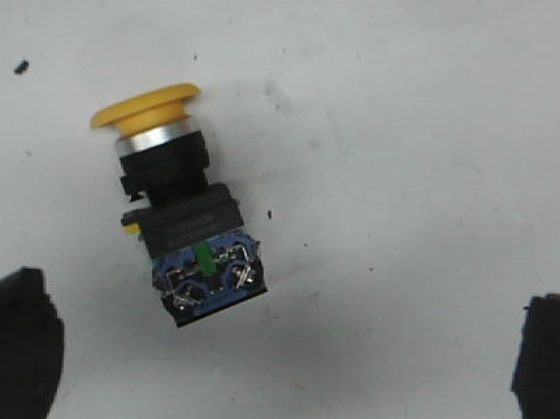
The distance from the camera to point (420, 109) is 25 cm.
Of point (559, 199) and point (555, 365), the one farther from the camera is point (559, 199).
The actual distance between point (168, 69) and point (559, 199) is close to 17 cm.
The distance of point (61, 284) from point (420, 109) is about 15 cm.
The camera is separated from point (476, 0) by 26 cm.
